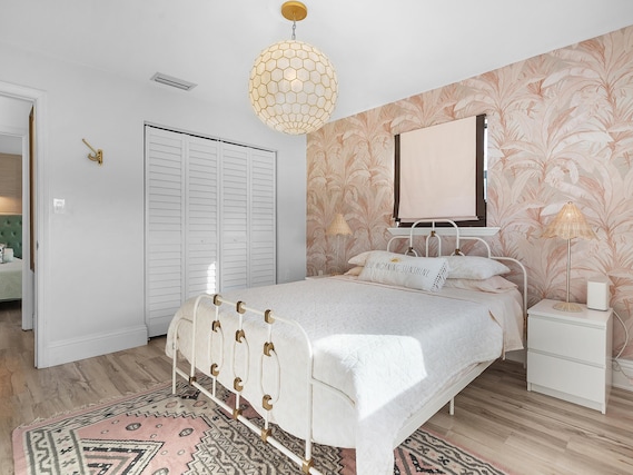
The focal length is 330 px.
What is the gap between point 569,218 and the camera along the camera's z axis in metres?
2.23

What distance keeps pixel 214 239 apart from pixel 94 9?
231cm

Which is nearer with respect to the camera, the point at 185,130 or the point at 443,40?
the point at 443,40

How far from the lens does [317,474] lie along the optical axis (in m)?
1.31

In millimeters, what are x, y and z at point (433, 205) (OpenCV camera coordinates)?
(1210, -332, 3360)

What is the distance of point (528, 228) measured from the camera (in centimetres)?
275

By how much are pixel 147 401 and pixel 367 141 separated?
3313 millimetres

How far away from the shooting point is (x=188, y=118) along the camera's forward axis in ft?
12.2

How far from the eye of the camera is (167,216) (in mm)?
3627

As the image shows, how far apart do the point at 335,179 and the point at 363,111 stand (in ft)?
2.95

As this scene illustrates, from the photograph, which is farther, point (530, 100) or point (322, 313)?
point (530, 100)

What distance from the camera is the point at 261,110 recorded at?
6.26ft

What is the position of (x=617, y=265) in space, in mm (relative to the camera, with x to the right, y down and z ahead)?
(2224, 205, 2338)

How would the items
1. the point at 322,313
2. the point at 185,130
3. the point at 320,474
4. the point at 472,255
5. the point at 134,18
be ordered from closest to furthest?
the point at 320,474, the point at 322,313, the point at 134,18, the point at 472,255, the point at 185,130

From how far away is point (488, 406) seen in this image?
2101mm

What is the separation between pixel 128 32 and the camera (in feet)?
8.43

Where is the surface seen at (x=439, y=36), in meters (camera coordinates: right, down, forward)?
(0.94, -1.53, 2.47)

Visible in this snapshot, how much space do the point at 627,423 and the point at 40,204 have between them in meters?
4.49

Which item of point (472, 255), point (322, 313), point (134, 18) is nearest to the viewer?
point (322, 313)

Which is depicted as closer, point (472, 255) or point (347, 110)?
point (472, 255)

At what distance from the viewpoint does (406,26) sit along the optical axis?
93.0 inches

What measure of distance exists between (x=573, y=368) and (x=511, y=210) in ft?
4.38

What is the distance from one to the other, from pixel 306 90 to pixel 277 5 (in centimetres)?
85
